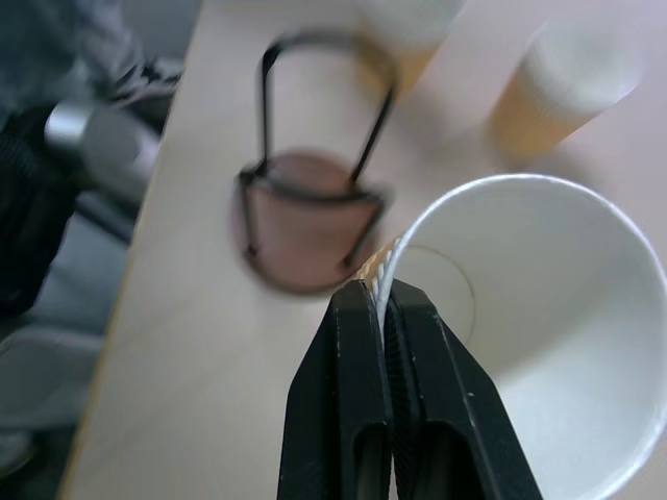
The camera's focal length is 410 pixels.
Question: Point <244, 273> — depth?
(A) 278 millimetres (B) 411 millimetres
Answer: (A) 278 millimetres

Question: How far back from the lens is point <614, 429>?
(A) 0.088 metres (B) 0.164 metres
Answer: (A) 0.088 metres

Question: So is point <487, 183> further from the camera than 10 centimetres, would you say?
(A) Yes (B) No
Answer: (B) No

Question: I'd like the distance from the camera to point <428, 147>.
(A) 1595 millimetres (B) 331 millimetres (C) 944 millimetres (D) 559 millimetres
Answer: (B) 331 millimetres

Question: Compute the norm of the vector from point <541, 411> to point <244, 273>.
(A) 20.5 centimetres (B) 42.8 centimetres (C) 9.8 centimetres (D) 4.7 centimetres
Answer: (A) 20.5 centimetres

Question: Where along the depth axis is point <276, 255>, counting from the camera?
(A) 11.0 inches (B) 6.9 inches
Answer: (A) 11.0 inches

